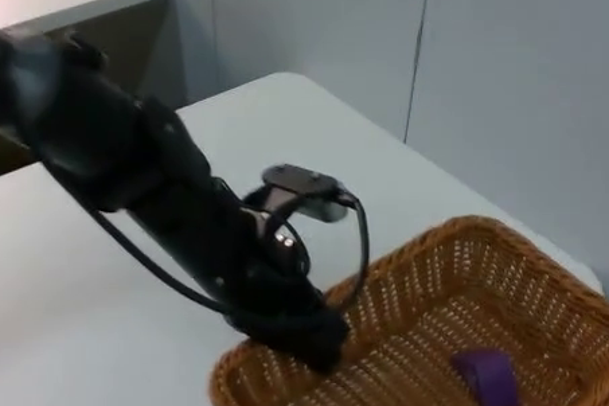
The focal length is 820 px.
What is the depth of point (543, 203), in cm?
83.6
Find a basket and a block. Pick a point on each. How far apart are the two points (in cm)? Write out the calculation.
Basket: at (570, 315), depth ≈ 68.4 cm
Block: at (485, 381), depth ≈ 66.4 cm
Difference across the image ≈ 9.1 cm
Depth difference = 68.4 - 66.4 = 2.0 cm
Total distance = √(difference across the image² + depth difference²) = √(9.1² + 2.0²) = 9.3 cm
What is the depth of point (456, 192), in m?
0.907
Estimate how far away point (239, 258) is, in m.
0.543
